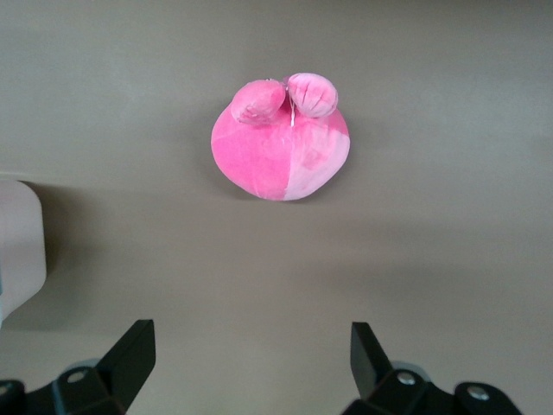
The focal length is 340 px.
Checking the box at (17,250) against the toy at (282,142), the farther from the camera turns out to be the box.
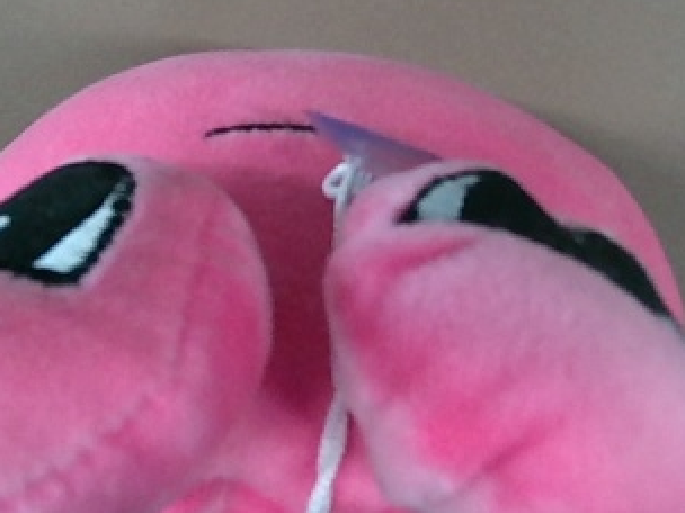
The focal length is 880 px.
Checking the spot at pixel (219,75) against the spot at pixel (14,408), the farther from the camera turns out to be the spot at pixel (219,75).
